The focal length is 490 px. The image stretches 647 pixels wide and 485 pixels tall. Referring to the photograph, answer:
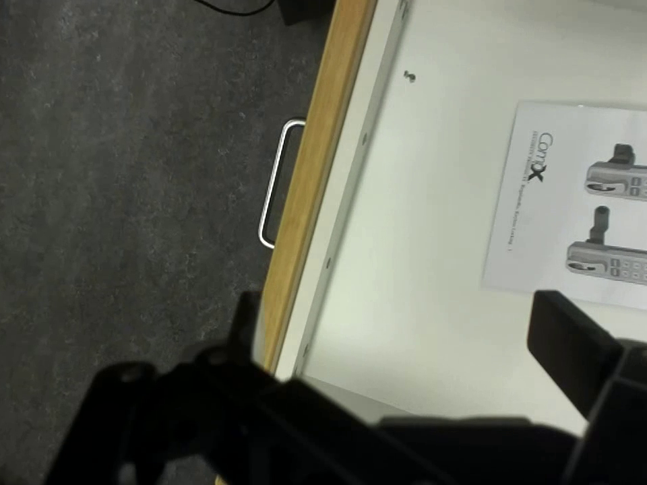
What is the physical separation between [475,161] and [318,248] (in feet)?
0.455

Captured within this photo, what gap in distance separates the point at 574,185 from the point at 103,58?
1.159 meters

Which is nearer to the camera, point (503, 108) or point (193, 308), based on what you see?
point (503, 108)

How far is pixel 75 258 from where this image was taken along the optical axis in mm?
1332

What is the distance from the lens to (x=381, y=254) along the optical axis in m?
0.404

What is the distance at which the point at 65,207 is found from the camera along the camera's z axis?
51.16 inches

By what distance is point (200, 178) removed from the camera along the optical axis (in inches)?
47.80

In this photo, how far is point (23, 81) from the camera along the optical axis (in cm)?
123.0

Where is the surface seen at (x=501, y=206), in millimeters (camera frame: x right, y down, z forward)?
(134, -27, 380)

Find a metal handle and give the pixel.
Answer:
(271, 185)

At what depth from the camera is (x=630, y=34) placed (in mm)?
341

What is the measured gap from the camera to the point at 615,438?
8.4cm

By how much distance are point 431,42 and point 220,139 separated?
88.7cm

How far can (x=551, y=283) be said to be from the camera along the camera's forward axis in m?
0.386

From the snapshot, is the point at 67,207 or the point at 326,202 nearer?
the point at 326,202

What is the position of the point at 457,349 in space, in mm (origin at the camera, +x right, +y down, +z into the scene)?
(110, 88, 411)

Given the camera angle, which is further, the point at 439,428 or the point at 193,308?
the point at 193,308

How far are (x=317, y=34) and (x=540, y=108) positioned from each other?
0.832 metres
